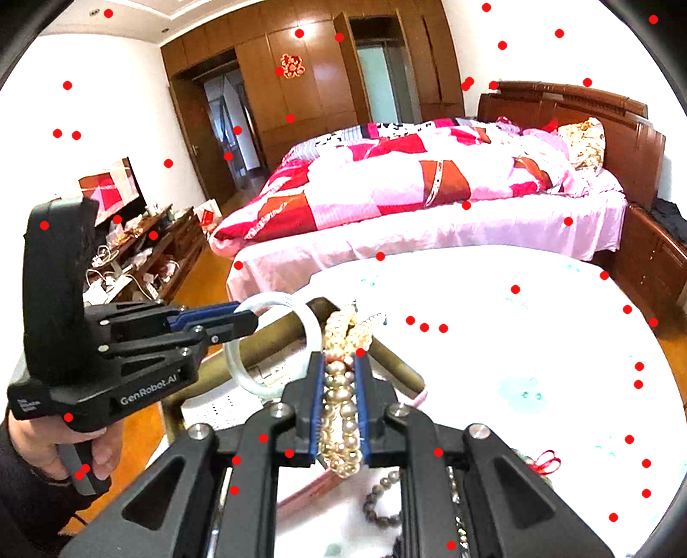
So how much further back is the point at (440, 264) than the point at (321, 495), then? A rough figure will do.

The point at (440, 264) sits 178 millimetres further back.

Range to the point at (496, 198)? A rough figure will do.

That's 796 millimetres.

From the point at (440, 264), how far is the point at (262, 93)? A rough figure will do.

About 3222 millimetres apart.

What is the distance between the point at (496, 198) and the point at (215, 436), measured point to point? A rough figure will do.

About 1044 millimetres apart.

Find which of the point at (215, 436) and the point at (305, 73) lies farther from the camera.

The point at (305, 73), it's more distant.

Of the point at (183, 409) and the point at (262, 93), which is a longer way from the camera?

The point at (262, 93).

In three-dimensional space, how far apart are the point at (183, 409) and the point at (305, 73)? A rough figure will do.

3352 millimetres

